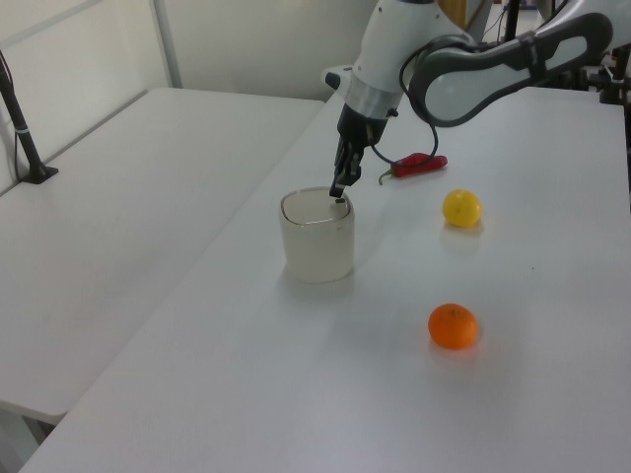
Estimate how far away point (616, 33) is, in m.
0.759
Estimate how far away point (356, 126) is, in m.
0.935
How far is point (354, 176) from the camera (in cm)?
96.6
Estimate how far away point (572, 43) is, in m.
0.749
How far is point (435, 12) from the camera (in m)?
0.831
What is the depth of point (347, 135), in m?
0.950
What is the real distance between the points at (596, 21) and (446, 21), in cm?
19.7
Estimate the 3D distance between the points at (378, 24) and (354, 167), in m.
0.224
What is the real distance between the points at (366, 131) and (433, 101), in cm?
16.5
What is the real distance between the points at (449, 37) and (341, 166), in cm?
26.9
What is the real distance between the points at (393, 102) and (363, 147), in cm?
8.8
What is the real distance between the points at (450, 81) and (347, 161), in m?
0.248
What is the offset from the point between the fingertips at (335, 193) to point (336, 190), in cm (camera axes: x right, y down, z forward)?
0.1, -0.4, -2.2
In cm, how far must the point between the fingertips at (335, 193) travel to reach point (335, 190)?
2.2
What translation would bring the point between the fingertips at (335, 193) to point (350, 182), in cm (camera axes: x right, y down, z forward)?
2.2, -1.3, -6.5
